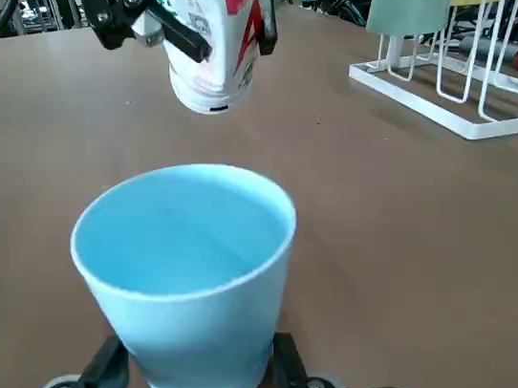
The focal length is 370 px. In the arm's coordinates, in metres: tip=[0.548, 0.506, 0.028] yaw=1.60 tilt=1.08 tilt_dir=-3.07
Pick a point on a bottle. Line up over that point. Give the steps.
Bottle: at (213, 44)
Going straight down, the gripper lands at: (208, 378)
Error right in the picture ≈ 0.012 m
Error up in the picture ≈ 0.101 m
Picture right, in the arm's axes = (cos(yaw), sin(yaw)) = (cos(1.60), sin(1.60)) = (-0.029, 1.000)
Picture up, in the arm's axes = (-sin(yaw), cos(yaw)) = (-1.000, -0.029)
Move = error right × picture right + error up × picture up = 0.012 × (-0.029, 1.000) + 0.101 × (-1.000, -0.029) = (-0.101, 0.009) m
Target = tip + move = (0.548, 0.506) + (-0.101, 0.009) = (0.447, 0.515) m
Length of the move = √((-0.101)² + 0.009²) = 0.101 m
Lined up to begin with (within 0.02 m)? 0.101 ≥ 0.02, so no
